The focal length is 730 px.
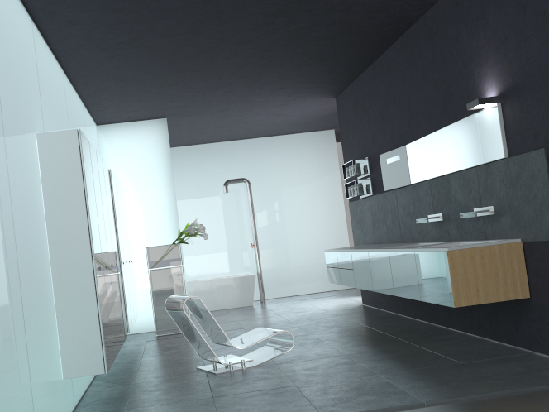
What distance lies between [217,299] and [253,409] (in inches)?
384

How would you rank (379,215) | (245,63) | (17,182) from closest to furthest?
(17,182), (245,63), (379,215)

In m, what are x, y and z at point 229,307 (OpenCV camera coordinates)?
(-0.97, 2.18, 15.71)

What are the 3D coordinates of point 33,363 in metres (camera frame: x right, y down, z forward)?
(-1.76, 1.15, 5.24)

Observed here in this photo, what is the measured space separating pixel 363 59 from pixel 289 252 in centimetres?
722

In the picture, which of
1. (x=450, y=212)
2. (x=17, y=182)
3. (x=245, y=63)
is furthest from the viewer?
(x=245, y=63)

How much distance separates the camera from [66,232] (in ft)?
21.2

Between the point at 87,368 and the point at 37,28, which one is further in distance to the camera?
the point at 37,28

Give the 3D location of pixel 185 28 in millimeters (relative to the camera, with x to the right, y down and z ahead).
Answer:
(-981, -1956, 8044)

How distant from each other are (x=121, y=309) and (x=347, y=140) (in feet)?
19.3

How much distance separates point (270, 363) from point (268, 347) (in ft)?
1.70

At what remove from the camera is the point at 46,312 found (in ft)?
19.7

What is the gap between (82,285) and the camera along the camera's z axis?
21.2ft

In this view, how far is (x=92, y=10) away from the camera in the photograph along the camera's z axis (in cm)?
703

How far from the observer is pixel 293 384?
6.86 metres

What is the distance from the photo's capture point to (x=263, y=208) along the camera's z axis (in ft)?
56.2

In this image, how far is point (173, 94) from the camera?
37.2 feet

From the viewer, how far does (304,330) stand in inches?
420

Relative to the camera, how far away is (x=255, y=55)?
9664mm

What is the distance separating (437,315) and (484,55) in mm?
3638

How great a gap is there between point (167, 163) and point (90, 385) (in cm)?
573

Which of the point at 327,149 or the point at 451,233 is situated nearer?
the point at 451,233
